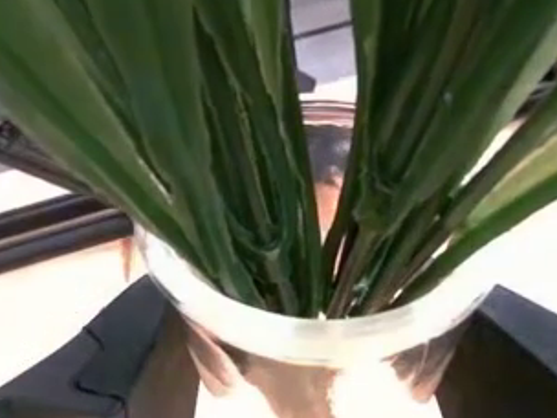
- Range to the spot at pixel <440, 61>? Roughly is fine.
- 6 centimetres from the camera.
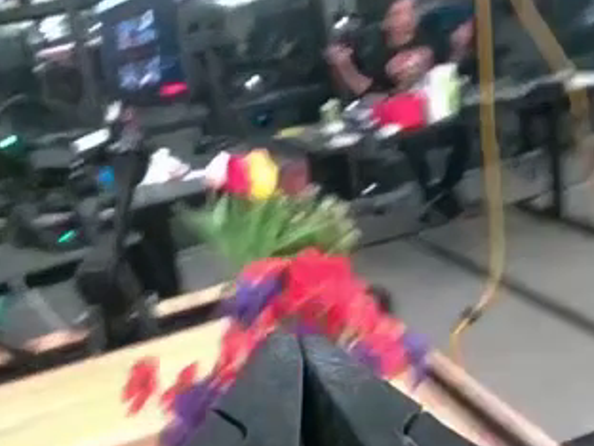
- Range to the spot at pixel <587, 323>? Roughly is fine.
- 252 centimetres from the camera.
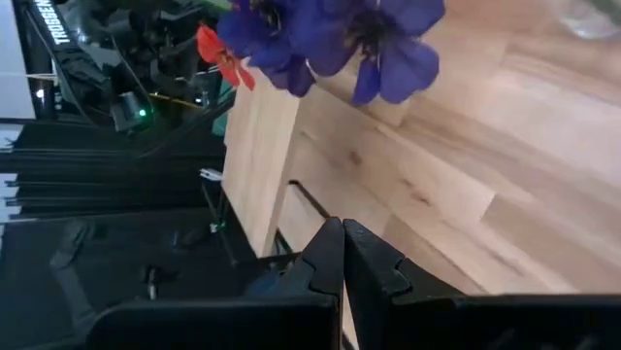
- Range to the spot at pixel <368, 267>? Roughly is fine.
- 7 centimetres from the camera.
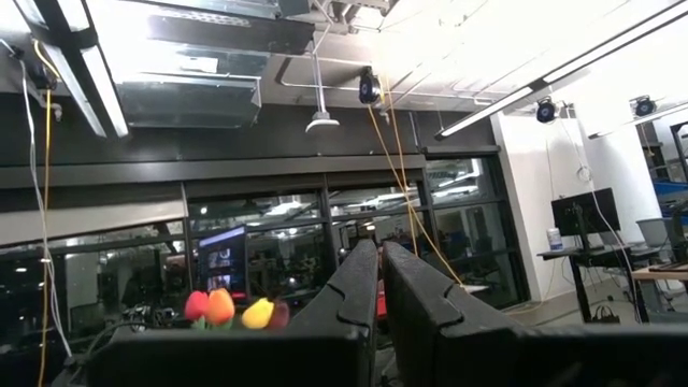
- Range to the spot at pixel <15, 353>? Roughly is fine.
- 270 centimetres from the camera.
